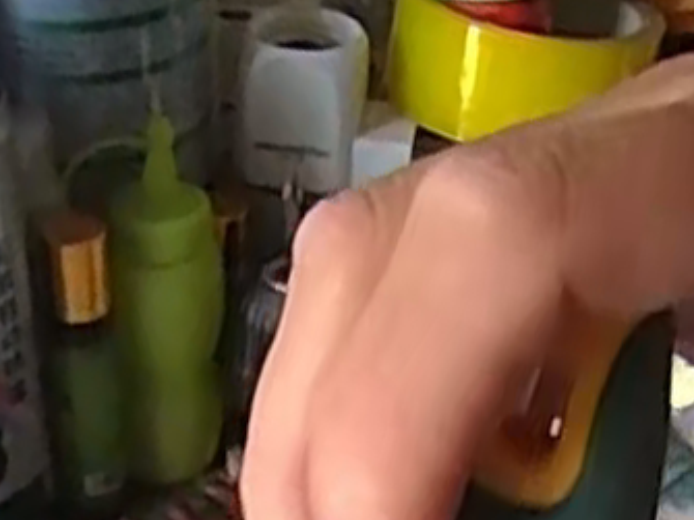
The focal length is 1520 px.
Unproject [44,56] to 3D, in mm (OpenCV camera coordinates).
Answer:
(-86, -58, 444)

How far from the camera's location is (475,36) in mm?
477

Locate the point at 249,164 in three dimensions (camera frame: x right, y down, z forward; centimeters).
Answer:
(-3.1, -3.1, 50.0)

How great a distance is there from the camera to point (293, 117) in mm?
487

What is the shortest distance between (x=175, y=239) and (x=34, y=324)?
0.05 m

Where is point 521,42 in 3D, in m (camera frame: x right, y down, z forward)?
(0.055, -0.069, 0.475)

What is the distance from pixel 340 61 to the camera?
486 millimetres

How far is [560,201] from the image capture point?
0.14 meters

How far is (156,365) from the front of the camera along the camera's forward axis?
1.535 feet

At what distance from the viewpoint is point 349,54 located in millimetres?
493

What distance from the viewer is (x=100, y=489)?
0.47 m

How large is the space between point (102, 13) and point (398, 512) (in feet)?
1.07

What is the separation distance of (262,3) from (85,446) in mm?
158

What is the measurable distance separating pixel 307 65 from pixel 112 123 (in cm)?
6.5

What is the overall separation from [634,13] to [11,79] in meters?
0.22

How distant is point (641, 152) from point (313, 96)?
33.8cm

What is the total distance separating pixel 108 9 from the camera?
0.44 metres

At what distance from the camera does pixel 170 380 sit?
18.61 inches
